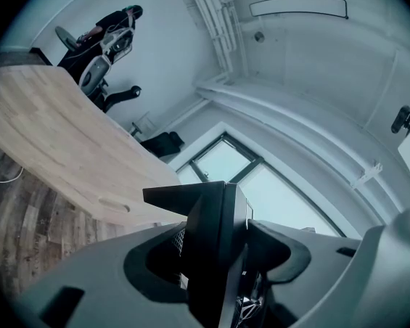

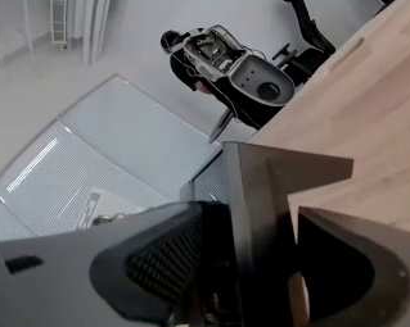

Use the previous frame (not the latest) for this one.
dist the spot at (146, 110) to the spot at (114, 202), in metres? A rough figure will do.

2.3

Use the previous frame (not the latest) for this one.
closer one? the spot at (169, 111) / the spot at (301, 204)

spot at (301, 204)

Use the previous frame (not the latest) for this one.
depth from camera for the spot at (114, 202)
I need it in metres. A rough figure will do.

0.3

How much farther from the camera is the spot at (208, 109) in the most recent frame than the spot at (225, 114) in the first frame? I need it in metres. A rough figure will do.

0.7

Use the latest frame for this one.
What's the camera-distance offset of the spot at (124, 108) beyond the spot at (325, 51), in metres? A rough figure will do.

1.3

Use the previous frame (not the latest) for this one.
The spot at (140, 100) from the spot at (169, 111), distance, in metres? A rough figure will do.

0.7

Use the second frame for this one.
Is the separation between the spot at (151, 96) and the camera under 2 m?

No

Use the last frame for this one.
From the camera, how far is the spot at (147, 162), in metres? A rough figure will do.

2.4

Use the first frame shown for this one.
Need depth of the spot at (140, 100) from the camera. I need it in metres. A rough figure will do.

1.9

